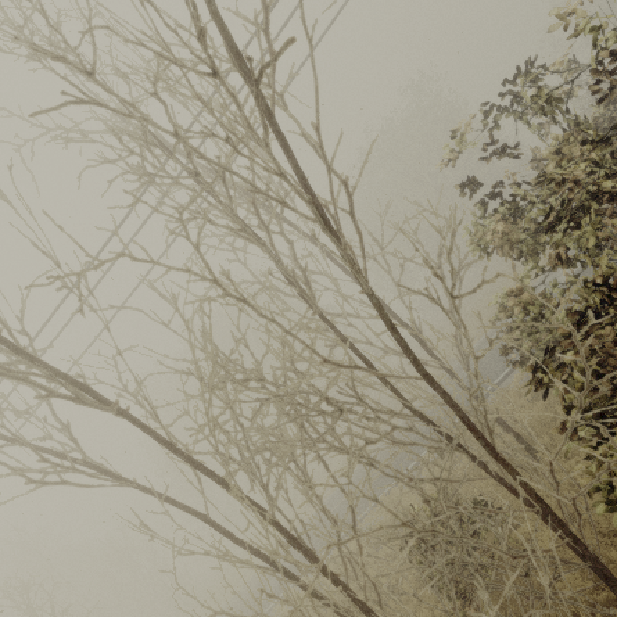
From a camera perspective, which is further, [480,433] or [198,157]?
[480,433]

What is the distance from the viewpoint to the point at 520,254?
7.05m

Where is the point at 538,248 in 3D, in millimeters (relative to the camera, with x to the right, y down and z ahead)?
(3679, -925, 6919)

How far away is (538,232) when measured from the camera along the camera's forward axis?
6877 mm

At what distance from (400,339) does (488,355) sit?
16.0 metres

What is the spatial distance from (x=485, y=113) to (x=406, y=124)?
1249 inches

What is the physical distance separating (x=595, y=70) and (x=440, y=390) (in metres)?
3.44

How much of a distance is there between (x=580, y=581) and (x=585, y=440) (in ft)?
7.58

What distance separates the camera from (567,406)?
15.7 ft

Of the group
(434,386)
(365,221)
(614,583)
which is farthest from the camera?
(365,221)

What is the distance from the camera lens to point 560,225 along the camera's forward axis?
4.72 meters

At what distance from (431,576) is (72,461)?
579cm

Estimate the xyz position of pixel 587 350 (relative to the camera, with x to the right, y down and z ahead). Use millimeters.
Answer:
(2938, 446, 4449)

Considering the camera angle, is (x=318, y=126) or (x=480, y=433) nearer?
(x=318, y=126)

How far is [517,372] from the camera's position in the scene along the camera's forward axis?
14.9 metres

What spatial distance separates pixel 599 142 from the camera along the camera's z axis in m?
3.99

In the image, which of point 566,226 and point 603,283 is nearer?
point 603,283

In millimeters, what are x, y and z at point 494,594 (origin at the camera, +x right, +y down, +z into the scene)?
(3366, 5164, 7386)

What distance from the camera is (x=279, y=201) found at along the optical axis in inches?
153

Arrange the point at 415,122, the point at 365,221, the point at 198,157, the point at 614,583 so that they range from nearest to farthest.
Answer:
the point at 198,157 → the point at 614,583 → the point at 415,122 → the point at 365,221
